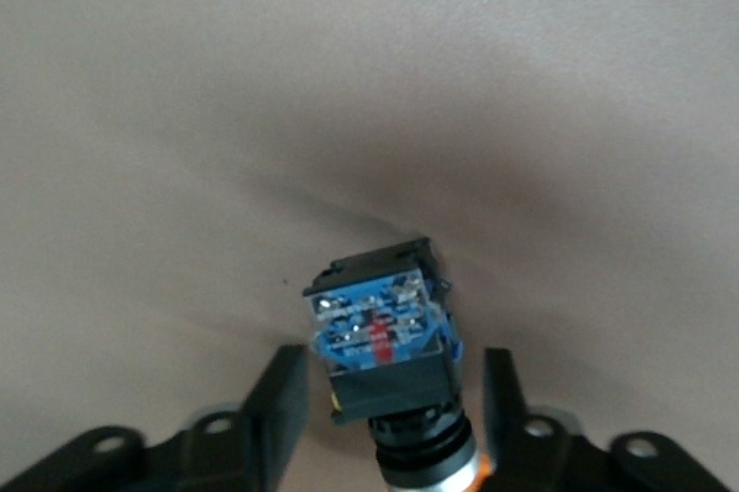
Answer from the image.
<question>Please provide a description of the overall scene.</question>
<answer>Two black gripper fingers extend from the lower corners of the image toward an object lying on a plain, light beige surface. The object has a dark body with a transparent section showing blue and red parts, and a black cylindrical end with a silver and orange tip. A soft shadow falls across the surface beyond it.</answer>
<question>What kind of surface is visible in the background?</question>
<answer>A plain, light beige surface</answer>
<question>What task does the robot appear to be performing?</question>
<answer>The gripper appears to be positioned to grasp the object between its fingers.</answer>
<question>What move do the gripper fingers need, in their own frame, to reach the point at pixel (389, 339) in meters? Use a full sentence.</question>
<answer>Reaching the point at pixel (389, 339) means the fingers travel 0.001m to the left, 0.021m up and 0.021m back.</answer>
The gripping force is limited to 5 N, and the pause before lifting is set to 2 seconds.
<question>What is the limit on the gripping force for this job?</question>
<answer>5 N</answer>
